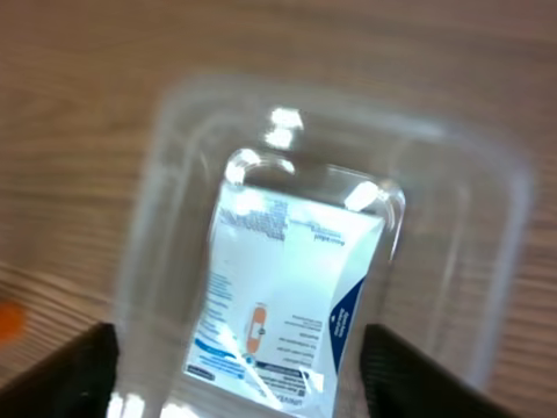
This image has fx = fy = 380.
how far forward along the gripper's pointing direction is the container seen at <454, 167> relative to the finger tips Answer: Still 5.3 in.
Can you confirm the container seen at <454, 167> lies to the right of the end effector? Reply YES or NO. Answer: YES
